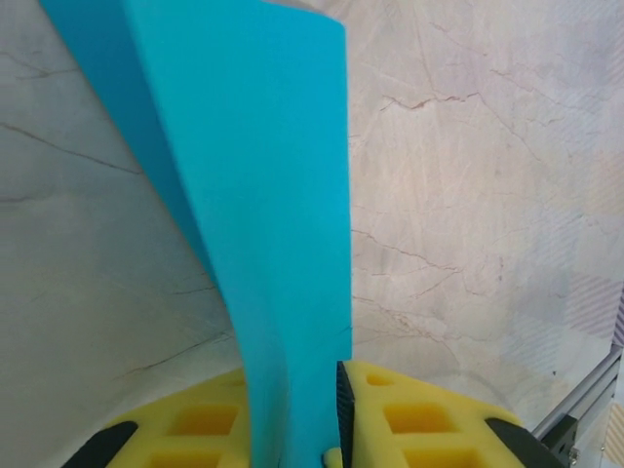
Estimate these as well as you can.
For pixel <287, 433> versus pixel <157, 76>, closer to the camera is pixel <157, 76>.
Of pixel <515, 401> and pixel <58, 107>, the camera is farther from pixel <515, 401>.
The range from the camera to pixel <370, 223> is 14.4 centimetres.
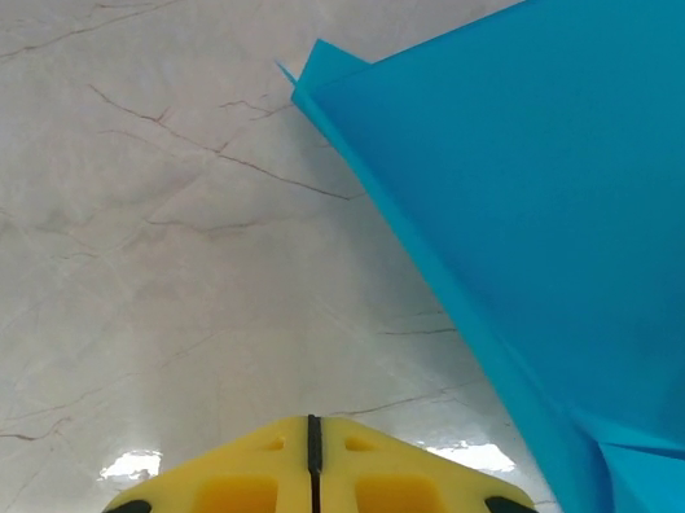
The range from the camera to pixel <584, 166> is 12.3 centimetres.
